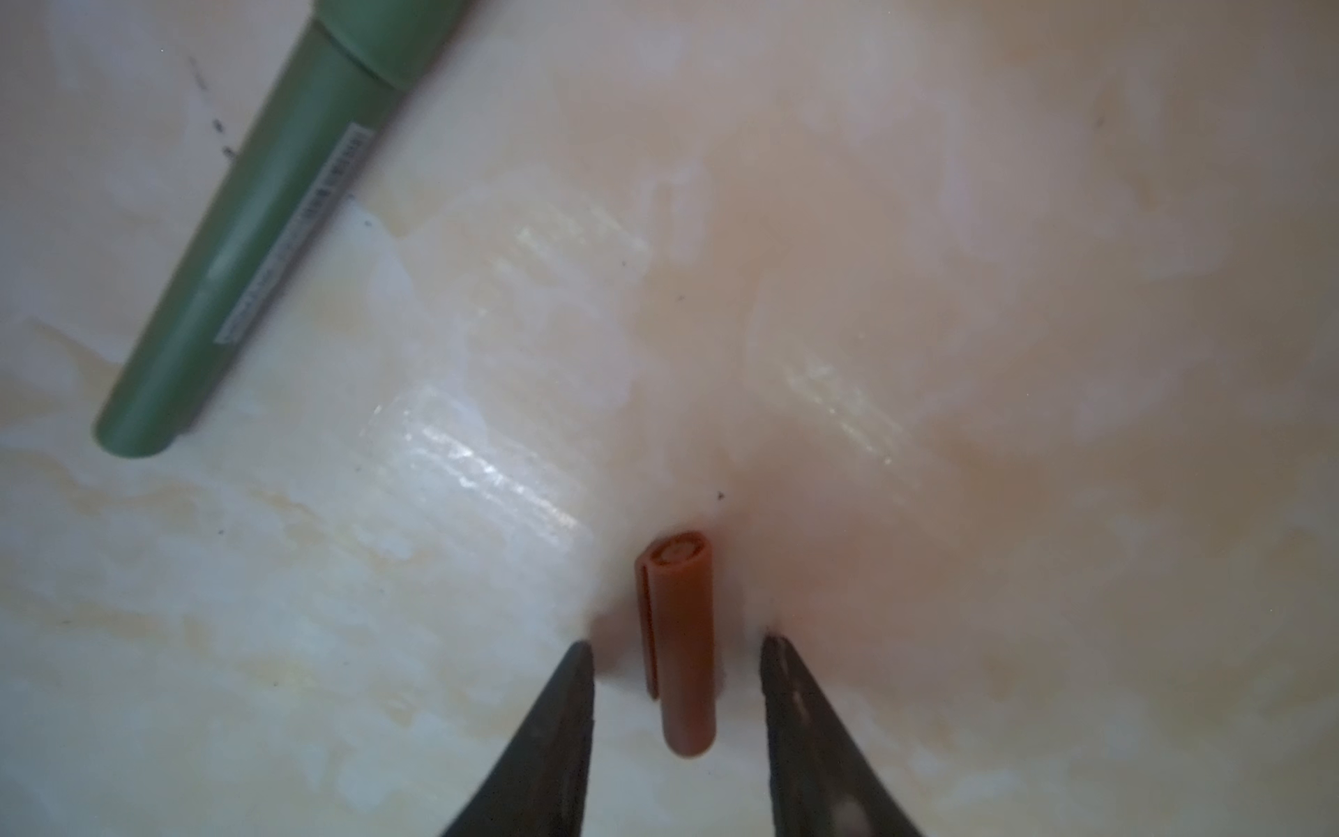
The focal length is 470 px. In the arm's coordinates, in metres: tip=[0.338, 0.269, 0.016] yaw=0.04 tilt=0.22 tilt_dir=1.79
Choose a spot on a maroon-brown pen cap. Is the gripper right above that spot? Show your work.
Maroon-brown pen cap: pixel (677, 586)
Going straight down, the gripper lands at: (675, 670)
Offset right in the picture: about 0.001 m
Offset up in the picture: about 0.022 m
Picture right, in the arm's axes = (cos(yaw), sin(yaw)) = (cos(0.04), sin(0.04)) = (0.999, 0.040)
Picture up, in the arm's axes = (-sin(yaw), cos(yaw)) = (-0.040, 0.999)
Move = offset right * picture right + offset up * picture up = 0.001 * (0.999, 0.040) + 0.022 * (-0.040, 0.999) = (0.000, 0.022) m
Goal = tip + move = (0.338, 0.269) + (0.000, 0.022) = (0.338, 0.291) m
Length of the move = sqrt(0.000^2 + 0.022^2) = 0.022 m
Lined up (within 0.02 m)? 0.022 >= 0.02, so no
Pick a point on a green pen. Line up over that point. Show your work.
Green pen: pixel (246, 239)
Going straight down, the gripper lands at: (675, 670)
Offset right in the picture: about -0.067 m
Offset up in the picture: about 0.078 m
Picture right, in the arm's axes = (cos(yaw), sin(yaw)) = (cos(0.04), sin(0.04)) = (0.999, 0.040)
Picture up, in the arm's axes = (-sin(yaw), cos(yaw)) = (-0.040, 0.999)
Move = offset right * picture right + offset up * picture up = -0.067 * (0.999, 0.040) + 0.078 * (-0.040, 0.999) = (-0.070, 0.075) m
Goal = tip + move = (0.338, 0.269) + (-0.070, 0.075) = (0.268, 0.344) m
Length of the move = sqrt((-0.070)^2 + 0.075^2) = 0.103 m
Lined up to begin with (within 0.02 m)? 0.103 >= 0.02, so no
